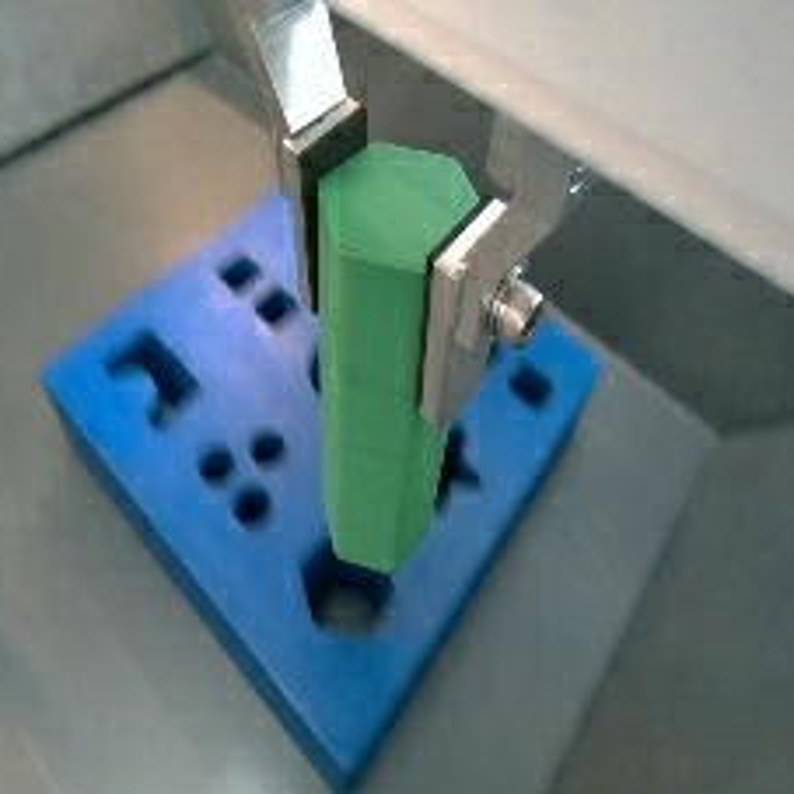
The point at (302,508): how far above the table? 5.0 centimetres.
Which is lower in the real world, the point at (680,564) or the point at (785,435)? The point at (680,564).
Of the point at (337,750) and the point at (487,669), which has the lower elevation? The point at (487,669).
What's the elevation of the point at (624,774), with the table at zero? 2.8 centimetres.
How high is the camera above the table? 27.7 centimetres.
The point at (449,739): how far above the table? 0.0 centimetres.
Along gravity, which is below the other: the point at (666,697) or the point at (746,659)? The point at (666,697).
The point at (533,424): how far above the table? 4.9 centimetres.
